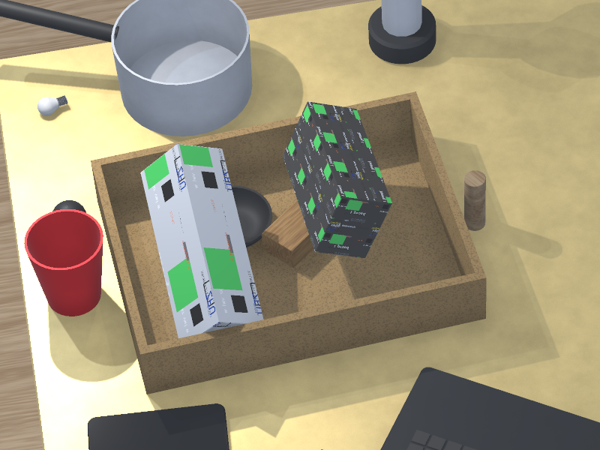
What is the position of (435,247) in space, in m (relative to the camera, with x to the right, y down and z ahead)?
(0.160, 0.026, 2.991)

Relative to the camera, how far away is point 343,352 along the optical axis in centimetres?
290.0

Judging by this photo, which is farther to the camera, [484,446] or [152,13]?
[152,13]

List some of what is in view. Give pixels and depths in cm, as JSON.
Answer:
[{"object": "box", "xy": [200, 241], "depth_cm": 285.2}]

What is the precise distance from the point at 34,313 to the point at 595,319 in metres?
0.652

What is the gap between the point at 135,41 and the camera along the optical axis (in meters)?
3.189

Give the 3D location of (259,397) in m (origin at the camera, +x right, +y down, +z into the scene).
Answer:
(-0.045, 0.194, 2.865)

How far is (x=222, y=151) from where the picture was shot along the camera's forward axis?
2.936 metres

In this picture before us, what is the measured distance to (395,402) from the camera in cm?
285.2

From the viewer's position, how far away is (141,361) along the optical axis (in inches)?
111.37

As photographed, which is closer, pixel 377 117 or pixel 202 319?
pixel 202 319

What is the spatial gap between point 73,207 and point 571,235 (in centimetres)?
59.1

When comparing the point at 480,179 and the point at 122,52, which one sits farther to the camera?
the point at 122,52

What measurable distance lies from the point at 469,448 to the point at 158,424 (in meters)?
0.349

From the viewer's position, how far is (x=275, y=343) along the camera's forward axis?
2.862 m

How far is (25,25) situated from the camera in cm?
433.8

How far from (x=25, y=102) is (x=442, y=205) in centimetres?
56.4

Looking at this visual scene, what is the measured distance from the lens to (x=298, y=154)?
2982 mm
